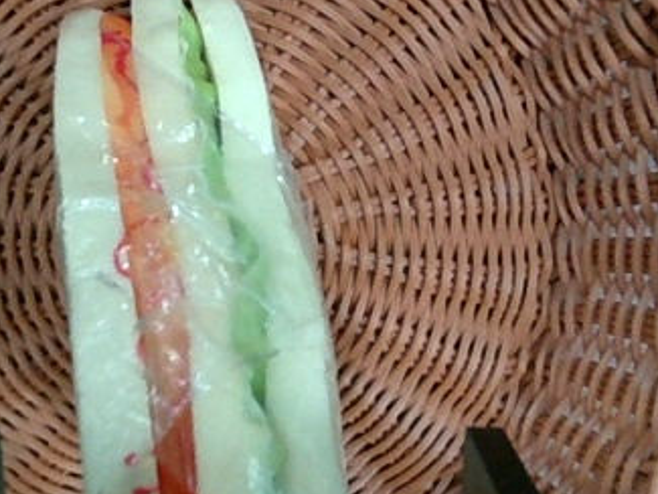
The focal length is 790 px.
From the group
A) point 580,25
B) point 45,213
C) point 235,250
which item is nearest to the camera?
point 235,250

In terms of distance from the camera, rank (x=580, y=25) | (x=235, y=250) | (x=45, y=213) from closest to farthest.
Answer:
(x=235, y=250) < (x=580, y=25) < (x=45, y=213)

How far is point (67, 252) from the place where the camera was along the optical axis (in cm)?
15.7

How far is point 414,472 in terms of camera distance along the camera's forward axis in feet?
0.826

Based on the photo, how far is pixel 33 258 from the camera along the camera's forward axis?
23.3 cm

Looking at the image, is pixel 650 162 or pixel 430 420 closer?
pixel 650 162

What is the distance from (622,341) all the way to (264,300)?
0.385 ft

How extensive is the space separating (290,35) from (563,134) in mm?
85

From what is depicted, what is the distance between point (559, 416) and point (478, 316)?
1.45 inches

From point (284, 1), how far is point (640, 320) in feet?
0.440

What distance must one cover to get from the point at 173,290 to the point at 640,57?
0.132 m

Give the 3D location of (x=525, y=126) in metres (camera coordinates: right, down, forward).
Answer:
(0.059, -0.036, 0.236)

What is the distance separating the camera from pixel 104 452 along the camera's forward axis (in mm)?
144

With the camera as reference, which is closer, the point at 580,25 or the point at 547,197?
the point at 580,25

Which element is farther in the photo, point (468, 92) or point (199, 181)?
point (468, 92)

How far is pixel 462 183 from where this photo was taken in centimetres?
23.4

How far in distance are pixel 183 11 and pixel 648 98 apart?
0.396 feet

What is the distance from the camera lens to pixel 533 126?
23.6 cm

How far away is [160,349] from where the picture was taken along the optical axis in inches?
5.84

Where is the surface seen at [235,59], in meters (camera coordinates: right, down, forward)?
(-0.022, -0.045, 0.184)

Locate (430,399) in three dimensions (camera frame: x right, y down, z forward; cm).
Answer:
(3.1, 4.7, 24.7)

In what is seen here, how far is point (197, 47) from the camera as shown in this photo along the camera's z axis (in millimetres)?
183

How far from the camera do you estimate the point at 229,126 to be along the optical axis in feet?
0.569
